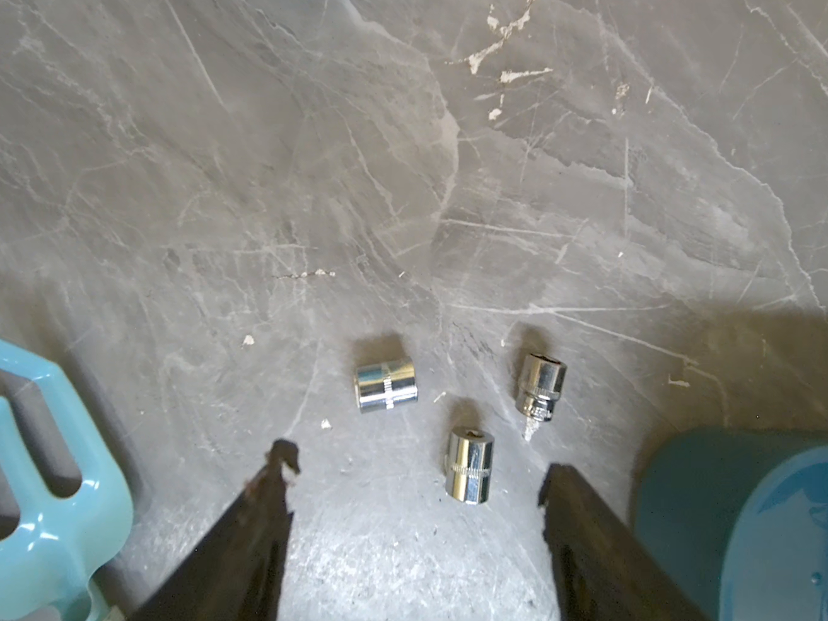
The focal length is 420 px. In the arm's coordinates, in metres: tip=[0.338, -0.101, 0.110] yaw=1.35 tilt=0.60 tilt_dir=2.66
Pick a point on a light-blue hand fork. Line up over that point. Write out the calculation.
Light-blue hand fork: pixel (31, 565)
Where the gripper would land: (375, 401)
Gap right in the image ~ -0.132 m
Gap up in the image ~ -0.056 m
Image right, in the arm's axes = (cos(yaw), sin(yaw)) = (cos(1.35), sin(1.35)) = (0.219, 0.976)
Image up, in the arm's axes = (-sin(yaw), cos(yaw)) = (-0.976, 0.219)
Move = gap right * image right + gap up * image up = -0.132 * (0.219, 0.976) + (-0.056) * (-0.976, 0.219) = (0.026, -0.141) m
Target = tip + move = (0.338, -0.101) + (0.026, -0.141) = (0.364, -0.242) m
Length of the move = sqrt(0.026**2 + (-0.141)**2) = 0.143 m
Already lined up (within 0.02 m)? 0.143 >= 0.02, so no
